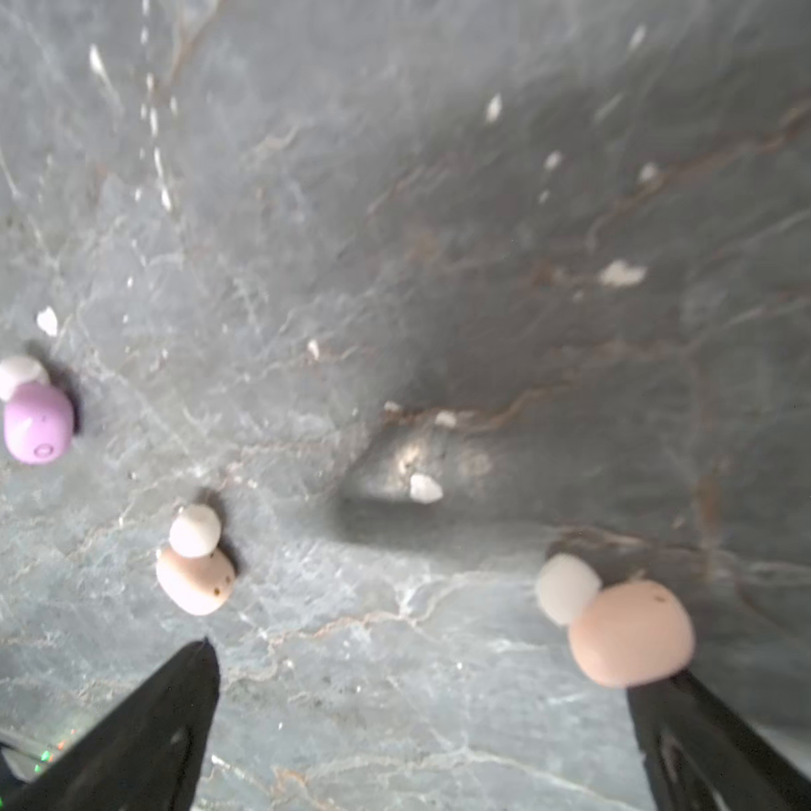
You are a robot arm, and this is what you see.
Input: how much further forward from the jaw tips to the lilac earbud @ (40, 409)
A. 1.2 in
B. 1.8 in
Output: B. 1.8 in
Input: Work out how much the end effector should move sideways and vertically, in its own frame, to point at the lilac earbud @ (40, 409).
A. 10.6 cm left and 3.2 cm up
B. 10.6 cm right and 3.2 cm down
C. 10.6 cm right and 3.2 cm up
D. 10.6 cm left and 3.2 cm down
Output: A. 10.6 cm left and 3.2 cm up
